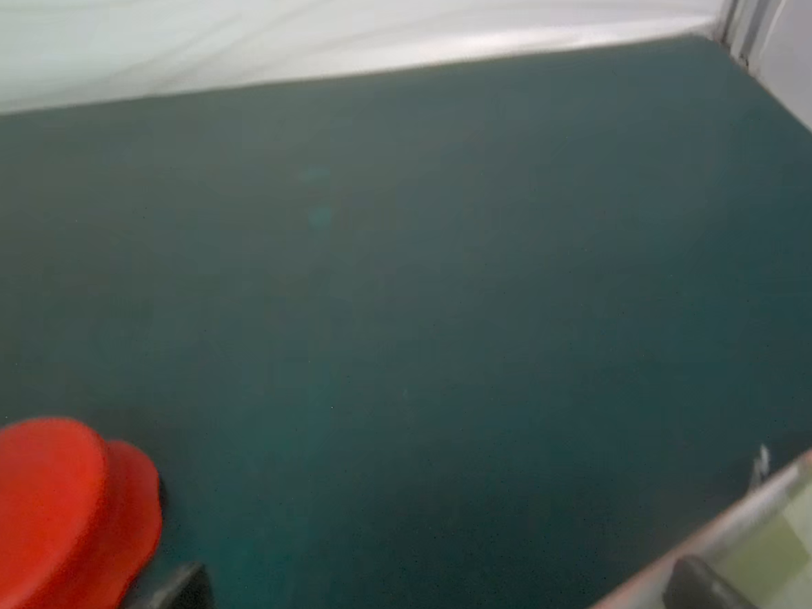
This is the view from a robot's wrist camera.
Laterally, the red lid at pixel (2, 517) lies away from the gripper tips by 13.0 centimeters left.
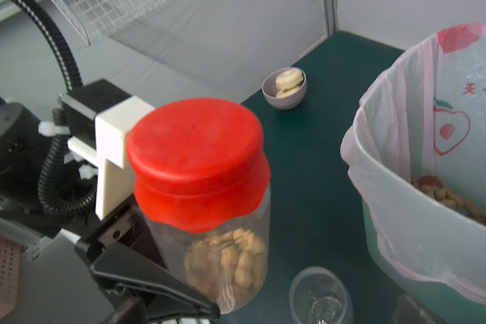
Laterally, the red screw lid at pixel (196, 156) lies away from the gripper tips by 3.1 centimeters left.
